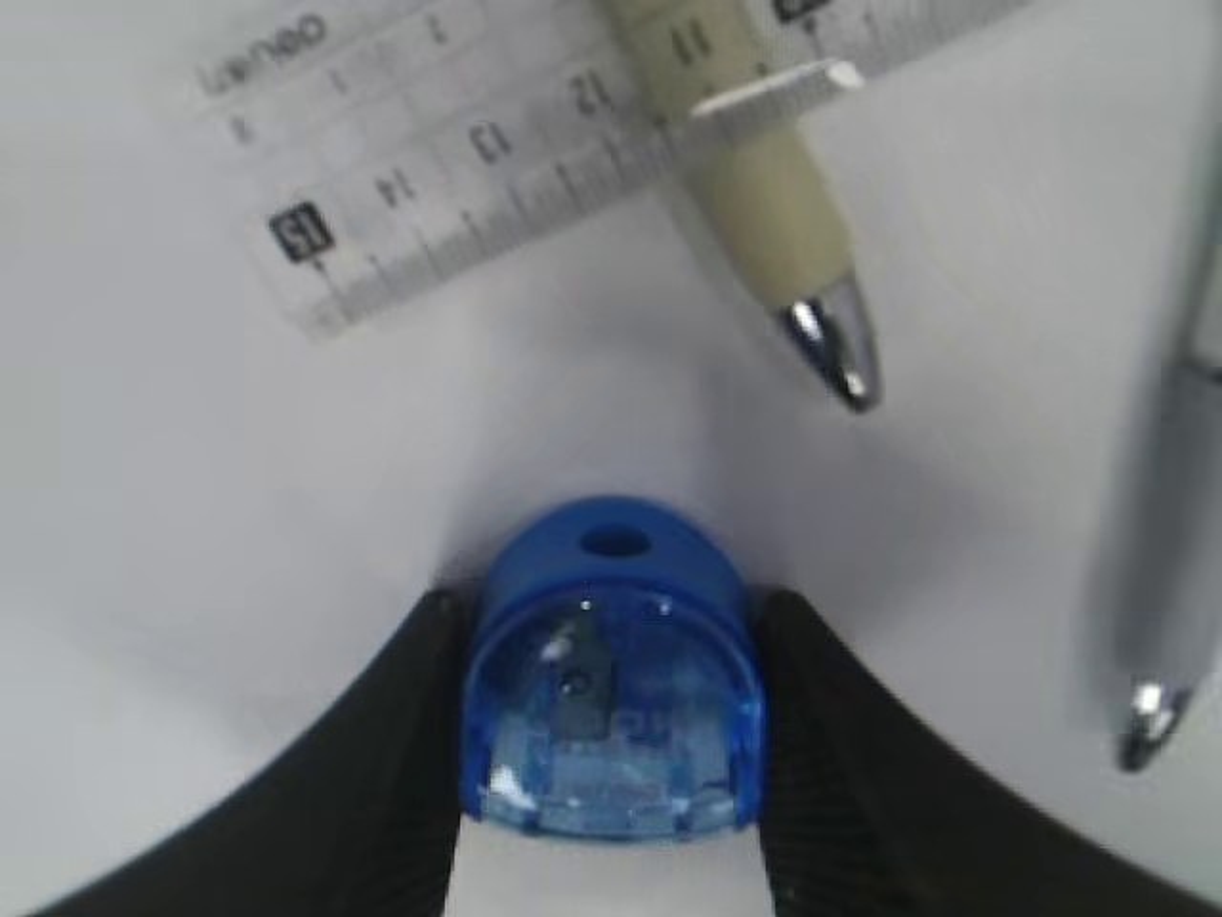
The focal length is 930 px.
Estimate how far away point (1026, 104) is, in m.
0.096
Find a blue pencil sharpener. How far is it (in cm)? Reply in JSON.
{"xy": [611, 669], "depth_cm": 10.2}
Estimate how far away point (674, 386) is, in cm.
10.9
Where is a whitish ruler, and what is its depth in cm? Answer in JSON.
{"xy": [480, 182], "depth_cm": 8.9}
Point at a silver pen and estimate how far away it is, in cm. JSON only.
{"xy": [1175, 518], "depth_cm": 10.8}
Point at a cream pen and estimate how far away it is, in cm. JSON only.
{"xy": [764, 191], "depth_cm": 9.1}
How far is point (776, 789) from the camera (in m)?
0.103
